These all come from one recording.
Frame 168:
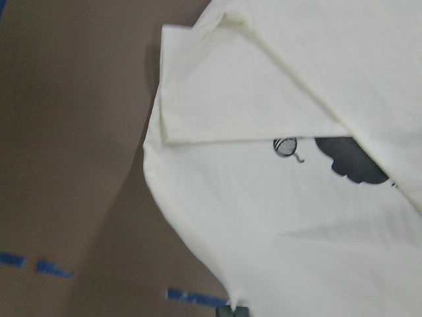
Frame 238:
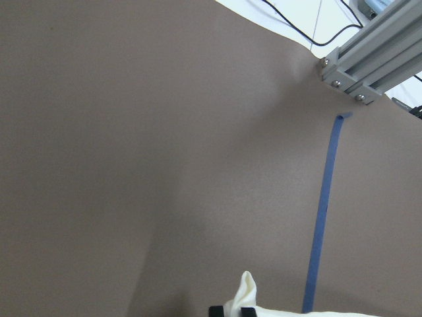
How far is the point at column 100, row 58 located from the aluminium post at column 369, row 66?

24.8 centimetres

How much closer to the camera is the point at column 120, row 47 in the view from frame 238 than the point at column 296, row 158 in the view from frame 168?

8.3 centimetres

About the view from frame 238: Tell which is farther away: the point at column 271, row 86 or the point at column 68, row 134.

the point at column 271, row 86

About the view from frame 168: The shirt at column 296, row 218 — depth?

33.7 centimetres

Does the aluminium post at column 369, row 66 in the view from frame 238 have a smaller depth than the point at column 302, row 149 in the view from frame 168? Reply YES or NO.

YES

